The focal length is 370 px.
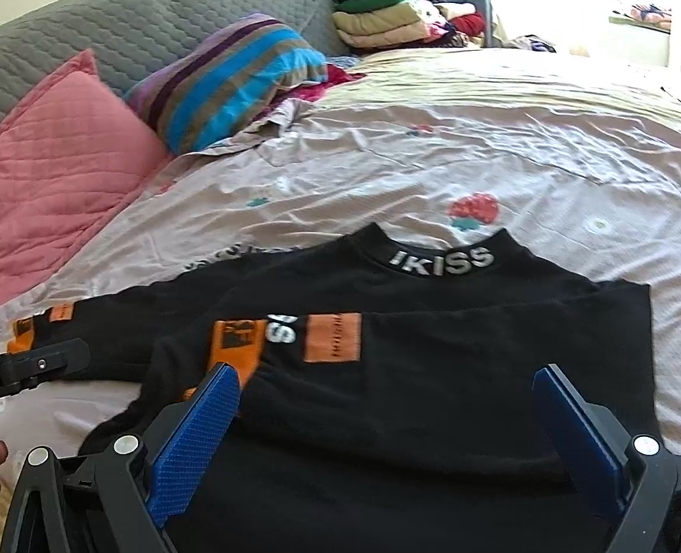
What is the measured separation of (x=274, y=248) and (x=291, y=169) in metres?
0.210

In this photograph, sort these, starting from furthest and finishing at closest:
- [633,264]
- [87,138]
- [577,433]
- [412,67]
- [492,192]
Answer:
[412,67]
[87,138]
[492,192]
[633,264]
[577,433]

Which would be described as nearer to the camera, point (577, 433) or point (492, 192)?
point (577, 433)

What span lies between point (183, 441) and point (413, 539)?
142 millimetres

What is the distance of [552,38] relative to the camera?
1799 millimetres

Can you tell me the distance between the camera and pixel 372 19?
149.8cm

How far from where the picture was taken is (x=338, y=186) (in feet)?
1.595

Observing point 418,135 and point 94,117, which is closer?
point 418,135

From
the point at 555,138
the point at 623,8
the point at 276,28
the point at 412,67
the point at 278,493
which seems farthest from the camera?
the point at 623,8

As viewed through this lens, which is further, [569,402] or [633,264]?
[633,264]

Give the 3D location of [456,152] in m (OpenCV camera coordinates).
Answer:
(0.167, -0.183, 0.494)

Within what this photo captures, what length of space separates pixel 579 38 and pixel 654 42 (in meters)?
0.598

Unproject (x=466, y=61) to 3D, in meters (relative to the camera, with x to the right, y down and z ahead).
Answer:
(0.434, -0.779, 1.091)

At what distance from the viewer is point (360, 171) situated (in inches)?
19.87

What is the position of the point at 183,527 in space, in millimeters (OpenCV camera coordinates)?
(-103, 155, 172)

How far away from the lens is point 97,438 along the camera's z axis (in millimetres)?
221

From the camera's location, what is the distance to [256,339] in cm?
28.3

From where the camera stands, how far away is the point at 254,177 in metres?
0.567

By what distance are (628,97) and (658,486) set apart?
103.4 centimetres

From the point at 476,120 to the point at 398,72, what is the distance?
2.092 ft

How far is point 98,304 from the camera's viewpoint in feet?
1.281

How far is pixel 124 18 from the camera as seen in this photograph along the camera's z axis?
713 millimetres

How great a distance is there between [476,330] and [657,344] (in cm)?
15.6
